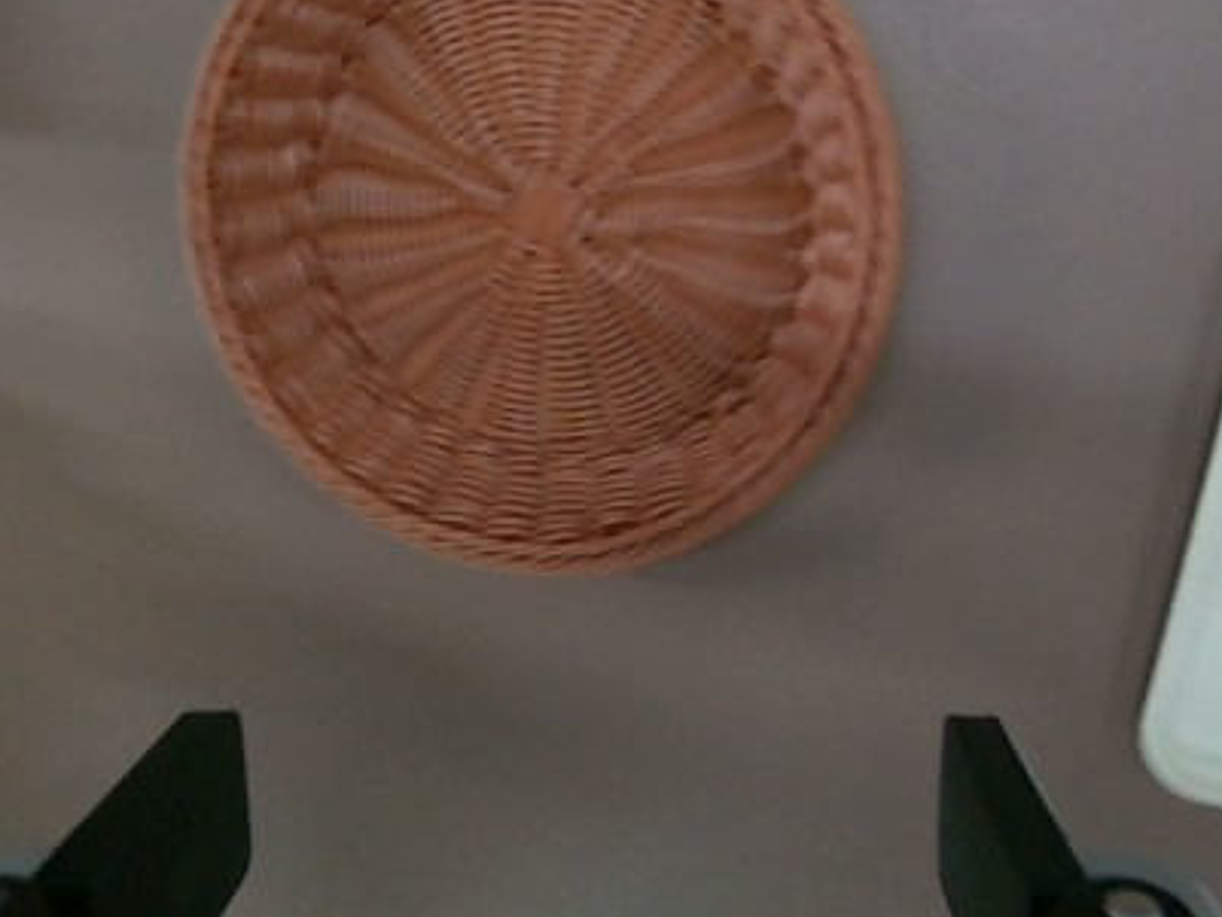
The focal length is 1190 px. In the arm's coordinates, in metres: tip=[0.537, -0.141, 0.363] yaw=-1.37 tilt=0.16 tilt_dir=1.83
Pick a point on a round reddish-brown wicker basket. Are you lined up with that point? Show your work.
Round reddish-brown wicker basket: at (543, 169)
Going straight down, the gripper lands at: (782, 337)
Offset right in the picture ≈ -0.101 m
Offset up in the picture ≈ 0.070 m
Picture right, in the arm's axes = (cos(yaw), sin(yaw)) = (cos(-1.37), sin(-1.37)) = (0.199, -0.980)
Picture up, in the arm's axes = (-sin(yaw), cos(yaw)) = (0.980, 0.199)
Move = offset right * picture right + offset up * picture up = -0.101 * (0.199, -0.980) + 0.070 * (0.980, 0.199) = (0.049, 0.113) m
Goal = tip + move = (0.537, -0.141) + (0.049, 0.113) = (0.586, -0.028) m
Length of the move = sqrt(0.049^2 + 0.113^2) = 0.123 m
Lined up (within 0.02 m)? 0.123 >= 0.02, so no
